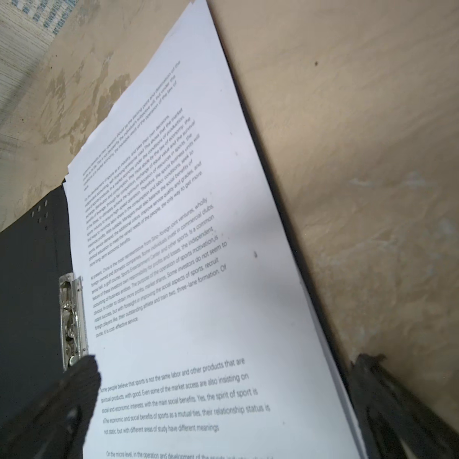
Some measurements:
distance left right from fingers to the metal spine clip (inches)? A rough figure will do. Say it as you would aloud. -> Six inches left.
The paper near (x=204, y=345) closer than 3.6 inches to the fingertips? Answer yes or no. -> Yes.
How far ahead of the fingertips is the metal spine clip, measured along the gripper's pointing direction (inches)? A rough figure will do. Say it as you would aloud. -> Five inches.
